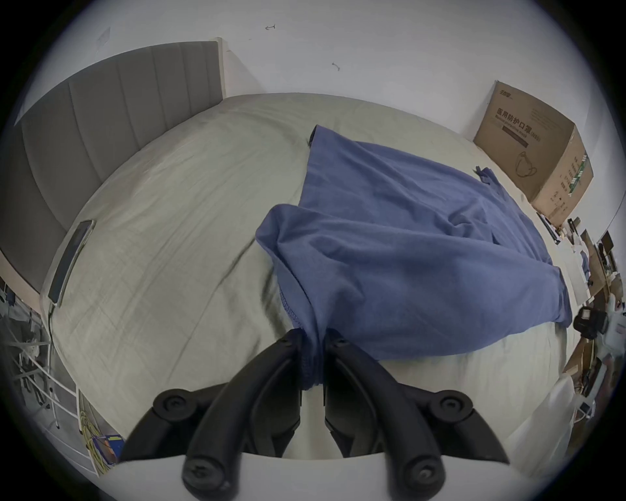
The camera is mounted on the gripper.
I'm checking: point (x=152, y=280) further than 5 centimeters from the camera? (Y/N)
Y
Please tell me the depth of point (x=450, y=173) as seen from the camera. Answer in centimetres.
28 centimeters
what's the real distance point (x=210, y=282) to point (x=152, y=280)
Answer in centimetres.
7 centimeters
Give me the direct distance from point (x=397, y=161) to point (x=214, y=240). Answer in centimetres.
30 centimeters
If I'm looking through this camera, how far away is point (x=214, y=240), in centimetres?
16 centimeters
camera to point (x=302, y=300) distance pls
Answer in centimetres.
12 centimeters
